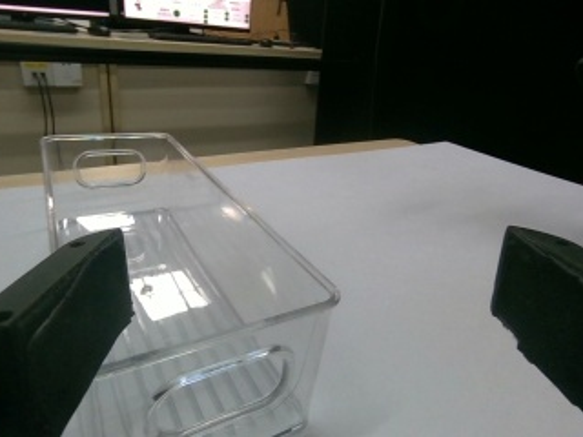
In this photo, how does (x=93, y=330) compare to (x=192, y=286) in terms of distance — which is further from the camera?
(x=192, y=286)

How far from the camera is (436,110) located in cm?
148.6

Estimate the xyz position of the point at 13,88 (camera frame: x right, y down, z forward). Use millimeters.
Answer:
(-877, -411, 1195)

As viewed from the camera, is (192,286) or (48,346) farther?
(192,286)

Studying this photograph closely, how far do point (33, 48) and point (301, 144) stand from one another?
1383mm

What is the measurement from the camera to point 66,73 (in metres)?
1.264

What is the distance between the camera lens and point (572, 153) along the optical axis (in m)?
1.116

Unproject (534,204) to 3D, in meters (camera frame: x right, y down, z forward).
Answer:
(0.300, -0.017, 0.501)

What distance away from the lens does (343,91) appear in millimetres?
1576

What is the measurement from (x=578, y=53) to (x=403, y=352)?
121.4cm

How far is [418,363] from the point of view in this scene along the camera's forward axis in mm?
235

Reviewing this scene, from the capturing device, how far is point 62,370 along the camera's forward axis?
0.064 meters

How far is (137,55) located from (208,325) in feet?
3.451

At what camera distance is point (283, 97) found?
1917mm

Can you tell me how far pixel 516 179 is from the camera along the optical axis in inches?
22.92

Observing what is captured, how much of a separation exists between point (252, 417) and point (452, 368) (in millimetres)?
128

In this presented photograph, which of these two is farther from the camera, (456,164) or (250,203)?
(456,164)

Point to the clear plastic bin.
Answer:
[186,301]
